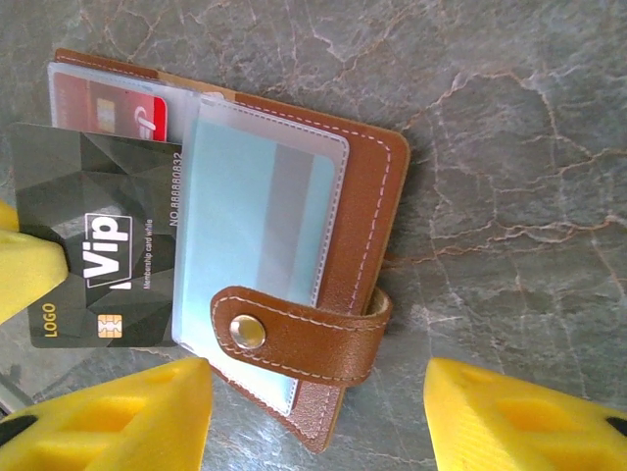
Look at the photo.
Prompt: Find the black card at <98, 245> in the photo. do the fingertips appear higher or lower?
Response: lower

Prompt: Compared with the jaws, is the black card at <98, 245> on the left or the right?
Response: left

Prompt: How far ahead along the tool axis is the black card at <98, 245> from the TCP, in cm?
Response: 5.0

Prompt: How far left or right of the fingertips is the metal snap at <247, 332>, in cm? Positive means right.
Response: -1.8

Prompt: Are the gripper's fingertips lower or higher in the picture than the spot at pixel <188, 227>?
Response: lower

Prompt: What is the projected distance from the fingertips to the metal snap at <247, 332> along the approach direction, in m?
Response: 0.007

